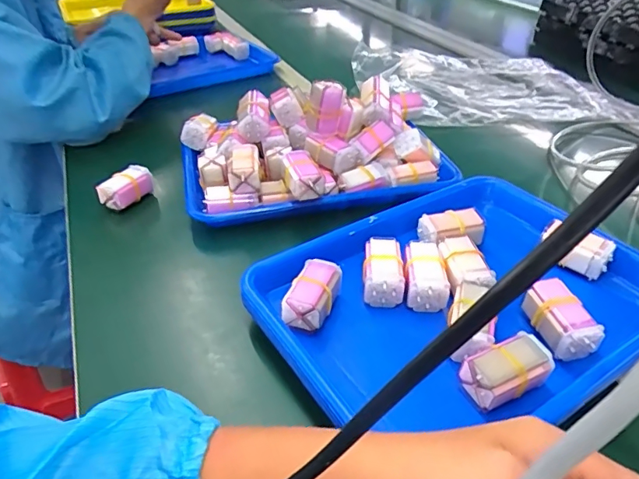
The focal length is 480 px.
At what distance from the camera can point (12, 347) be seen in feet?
3.022

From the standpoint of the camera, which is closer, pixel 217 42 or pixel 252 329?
pixel 252 329

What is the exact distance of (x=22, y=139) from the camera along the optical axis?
703mm

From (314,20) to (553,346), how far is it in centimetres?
156.2

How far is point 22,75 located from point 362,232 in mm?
538

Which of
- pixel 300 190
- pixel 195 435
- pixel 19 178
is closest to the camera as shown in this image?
pixel 195 435

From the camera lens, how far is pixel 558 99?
86.7 cm

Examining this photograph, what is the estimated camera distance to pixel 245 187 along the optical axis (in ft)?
1.756

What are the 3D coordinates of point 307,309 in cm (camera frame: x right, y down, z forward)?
(-1.0, 5.7, 39.0)

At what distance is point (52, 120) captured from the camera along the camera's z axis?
68.6 cm

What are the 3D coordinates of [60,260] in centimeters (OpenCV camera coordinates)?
(-45.3, 3.6, 84.6)

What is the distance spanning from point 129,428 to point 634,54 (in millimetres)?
1176

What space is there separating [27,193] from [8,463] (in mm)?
667

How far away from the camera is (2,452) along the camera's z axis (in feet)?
0.874

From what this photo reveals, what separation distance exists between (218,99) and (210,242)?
1.490 feet

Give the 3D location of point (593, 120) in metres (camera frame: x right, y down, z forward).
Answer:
(0.443, -0.193, 0.783)

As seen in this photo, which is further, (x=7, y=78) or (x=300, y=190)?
(x=7, y=78)

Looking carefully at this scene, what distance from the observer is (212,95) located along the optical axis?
35.53 inches

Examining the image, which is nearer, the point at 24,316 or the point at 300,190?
the point at 300,190

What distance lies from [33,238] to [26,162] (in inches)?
5.50

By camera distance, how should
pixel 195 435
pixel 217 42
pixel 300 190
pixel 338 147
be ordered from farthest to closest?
1. pixel 217 42
2. pixel 338 147
3. pixel 300 190
4. pixel 195 435

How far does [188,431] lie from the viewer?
273 mm

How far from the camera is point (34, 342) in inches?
35.63
